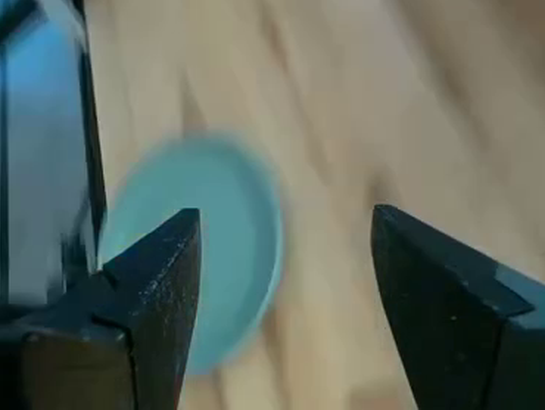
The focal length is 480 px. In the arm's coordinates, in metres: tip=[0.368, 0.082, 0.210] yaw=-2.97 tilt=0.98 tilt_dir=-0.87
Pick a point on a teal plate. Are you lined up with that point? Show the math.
Teal plate: pixel (218, 241)
Going straight down, the gripper lands at: (488, 310)
Error right in the image: about -0.183 m
Error up in the image: about 0.062 m
Image right, in the arm's axes = (cos(yaw), sin(yaw)) = (cos(-2.97), sin(-2.97)) = (-0.985, -0.171)
Image up, in the arm's axes = (-sin(yaw), cos(yaw)) = (0.171, -0.985)
Move = error right * image right + error up * image up = -0.183 * (-0.985, -0.171) + 0.062 * (0.171, -0.985) = (0.191, -0.030) m
Target = tip + move = (0.368, 0.082) + (0.191, -0.030) = (0.559, 0.052) m
Distance to move = sqrt(0.191^2 + (-0.030)^2) = 0.193 m
Lined up (within 0.02 m)? 0.193 >= 0.02, so no
